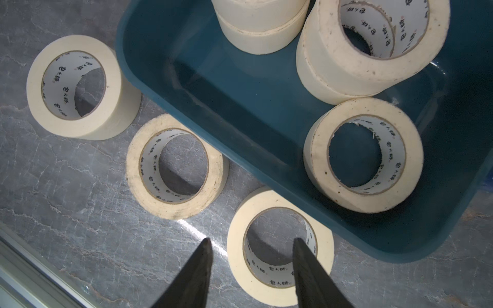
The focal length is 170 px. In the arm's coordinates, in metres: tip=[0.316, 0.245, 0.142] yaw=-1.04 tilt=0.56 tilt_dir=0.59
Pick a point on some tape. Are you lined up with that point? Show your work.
Tape: pixel (168, 204)
Where the gripper would land: (253, 208)
Gap right in the picture ≈ -0.097 m
Gap up in the picture ≈ 0.002 m
Picture right, in the arm's axes = (cos(yaw), sin(yaw)) = (cos(-1.04), sin(-1.04)) = (0.506, -0.862)
Picture up, in the arm's axes = (-sin(yaw), cos(yaw)) = (0.862, 0.506)
Move = gap right × picture right + gap up × picture up = -0.097 × (0.506, -0.862) + 0.002 × (0.862, 0.506) = (-0.047, 0.085) m
Goal = tip + move = (0.316, 0.245) + (-0.047, 0.085) = (0.269, 0.330) m
Length of the move = √((-0.047)² + 0.085²) = 0.097 m
Lined up (within 0.02 m)? 0.097 ≥ 0.02, so no
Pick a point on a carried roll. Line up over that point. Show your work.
Carried roll: pixel (403, 29)
Where the gripper would land: (253, 208)
Gap right in the picture ≈ 0.152 m
Gap up in the picture ≈ 0.174 m
Picture right, in the arm's axes = (cos(yaw), sin(yaw)) = (cos(-1.04), sin(-1.04)) = (0.506, -0.862)
Picture up, in the arm's axes = (-sin(yaw), cos(yaw)) = (0.862, 0.506)
Move = gap right × picture right + gap up × picture up = 0.152 × (0.506, -0.862) + 0.174 × (0.862, 0.506) = (0.227, -0.043) m
Goal = tip + move = (0.316, 0.245) + (0.227, -0.043) = (0.543, 0.202) m
Length of the move = √(0.227² + (-0.043)²) = 0.231 m
Lined up already (within 0.02 m)? 0.231 ≥ 0.02, so no
